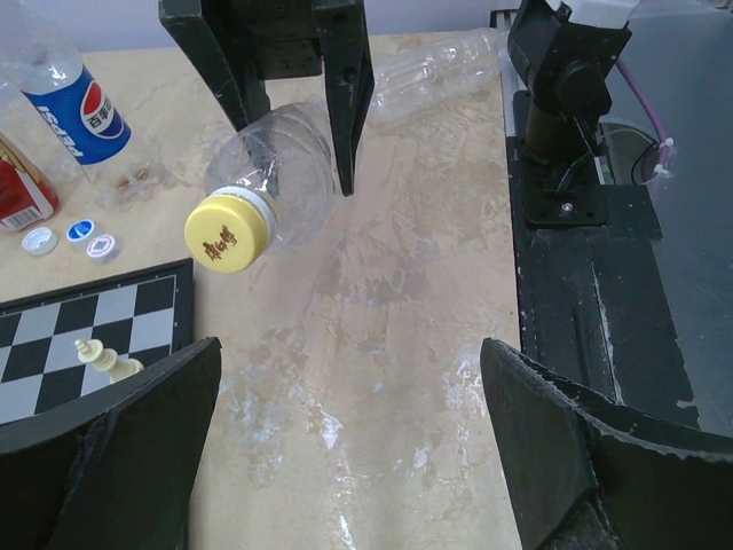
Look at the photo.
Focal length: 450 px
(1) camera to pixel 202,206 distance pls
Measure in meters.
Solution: 0.165m
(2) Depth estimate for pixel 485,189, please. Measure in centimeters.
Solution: 44.5cm
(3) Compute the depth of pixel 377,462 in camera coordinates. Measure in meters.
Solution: 0.312m
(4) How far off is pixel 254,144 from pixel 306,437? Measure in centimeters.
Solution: 21.6cm
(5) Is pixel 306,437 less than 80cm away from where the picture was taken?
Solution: Yes
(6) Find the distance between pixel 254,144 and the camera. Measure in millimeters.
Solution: 206mm
